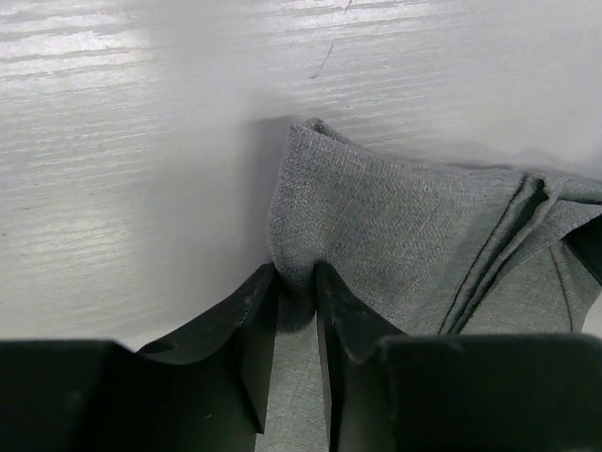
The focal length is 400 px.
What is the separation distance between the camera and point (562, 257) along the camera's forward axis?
0.17 meters

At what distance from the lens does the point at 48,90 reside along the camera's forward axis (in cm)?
10.8

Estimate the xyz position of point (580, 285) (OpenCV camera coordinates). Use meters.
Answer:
(0.127, 0.027, 0.174)

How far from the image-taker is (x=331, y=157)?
0.13 m

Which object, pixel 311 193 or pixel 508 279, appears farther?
pixel 508 279

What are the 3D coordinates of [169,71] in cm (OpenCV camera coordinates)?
(-3.8, -4.4, 11.3)

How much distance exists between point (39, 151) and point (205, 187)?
0.156ft

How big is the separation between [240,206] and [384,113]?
0.191ft

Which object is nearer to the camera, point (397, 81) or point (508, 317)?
point (397, 81)

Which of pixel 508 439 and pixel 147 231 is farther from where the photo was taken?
pixel 147 231

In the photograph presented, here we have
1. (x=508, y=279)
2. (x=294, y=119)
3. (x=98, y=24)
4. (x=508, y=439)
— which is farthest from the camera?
(x=508, y=279)

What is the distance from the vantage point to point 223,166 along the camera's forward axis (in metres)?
0.13

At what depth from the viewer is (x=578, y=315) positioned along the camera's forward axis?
0.590 ft

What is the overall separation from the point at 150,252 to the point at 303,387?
90 millimetres

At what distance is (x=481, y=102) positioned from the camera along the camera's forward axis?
13.9 centimetres

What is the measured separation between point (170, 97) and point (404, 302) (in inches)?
4.66

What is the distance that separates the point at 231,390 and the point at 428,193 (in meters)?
0.11

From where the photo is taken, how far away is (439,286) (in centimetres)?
16.6

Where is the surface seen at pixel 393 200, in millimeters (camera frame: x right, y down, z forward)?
(33, -9, 142)

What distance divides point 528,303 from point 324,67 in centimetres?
14.0

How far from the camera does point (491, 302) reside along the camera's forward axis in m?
0.17

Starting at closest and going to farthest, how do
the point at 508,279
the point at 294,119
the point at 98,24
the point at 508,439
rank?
the point at 508,439 < the point at 98,24 < the point at 294,119 < the point at 508,279

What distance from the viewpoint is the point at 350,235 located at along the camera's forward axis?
14.6 cm
